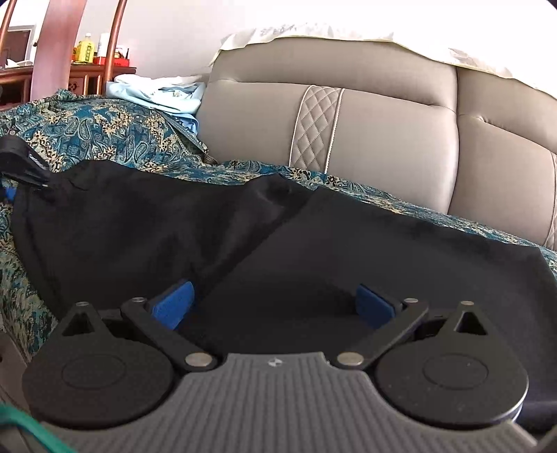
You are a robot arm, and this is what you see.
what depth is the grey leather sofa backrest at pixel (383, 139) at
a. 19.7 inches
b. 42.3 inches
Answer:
a.
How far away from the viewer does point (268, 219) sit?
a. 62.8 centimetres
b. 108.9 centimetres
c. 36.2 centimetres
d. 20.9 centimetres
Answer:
d.
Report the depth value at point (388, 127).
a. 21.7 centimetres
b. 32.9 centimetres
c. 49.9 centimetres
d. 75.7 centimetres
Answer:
c.
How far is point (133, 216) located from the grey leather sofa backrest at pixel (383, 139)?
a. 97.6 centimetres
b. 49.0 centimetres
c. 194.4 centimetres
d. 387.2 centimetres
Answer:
b.
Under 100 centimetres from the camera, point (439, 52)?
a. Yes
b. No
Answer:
a.
